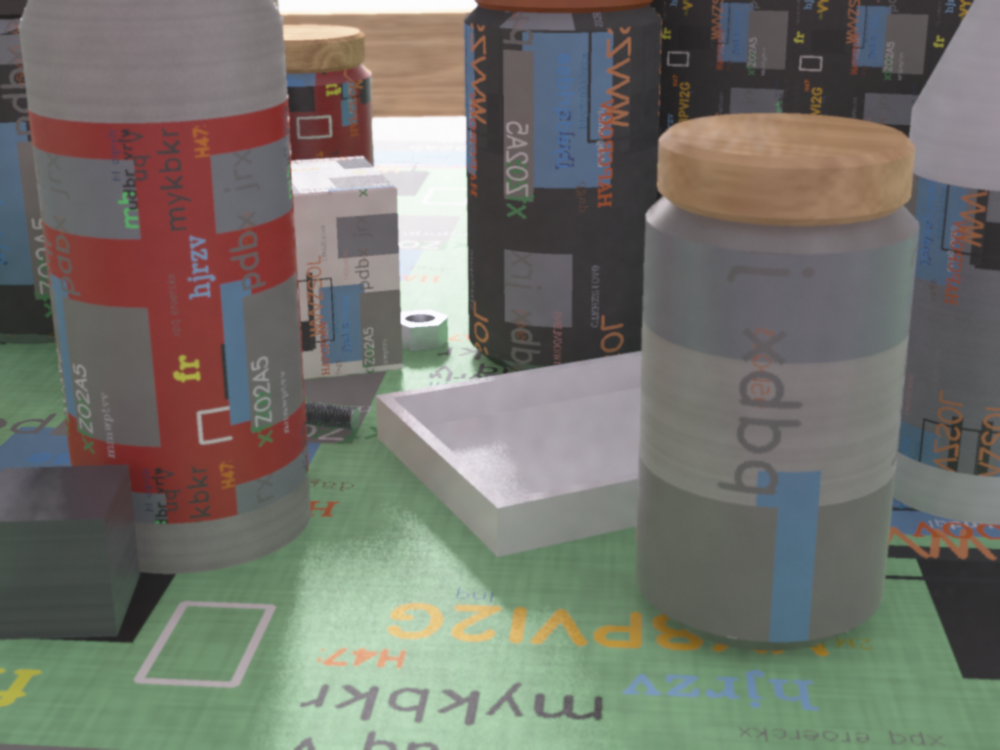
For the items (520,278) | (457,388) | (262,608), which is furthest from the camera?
(520,278)

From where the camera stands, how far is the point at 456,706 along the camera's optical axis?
12.87 inches

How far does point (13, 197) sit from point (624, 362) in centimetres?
24.0

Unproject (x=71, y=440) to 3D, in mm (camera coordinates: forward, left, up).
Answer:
(390, 117, -18)

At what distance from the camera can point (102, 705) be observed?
0.328 meters

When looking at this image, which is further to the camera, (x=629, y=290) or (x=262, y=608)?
(x=629, y=290)

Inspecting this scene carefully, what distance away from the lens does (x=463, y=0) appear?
289.8 centimetres

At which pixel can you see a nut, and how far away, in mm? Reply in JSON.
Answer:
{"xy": [424, 330], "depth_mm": 556}

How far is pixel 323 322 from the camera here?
0.522m

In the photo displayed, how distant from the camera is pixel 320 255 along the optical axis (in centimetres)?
51.4

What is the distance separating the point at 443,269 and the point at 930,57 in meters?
0.243

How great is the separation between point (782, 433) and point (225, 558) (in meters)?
0.158

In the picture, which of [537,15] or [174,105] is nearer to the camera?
[174,105]

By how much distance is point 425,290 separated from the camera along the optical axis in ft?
2.082

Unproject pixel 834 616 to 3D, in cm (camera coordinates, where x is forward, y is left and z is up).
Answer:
(34.2, -8.0, -5.8)

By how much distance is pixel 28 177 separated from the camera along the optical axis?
54.1 centimetres

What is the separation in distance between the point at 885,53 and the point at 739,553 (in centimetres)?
26.4

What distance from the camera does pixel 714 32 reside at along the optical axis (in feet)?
1.778
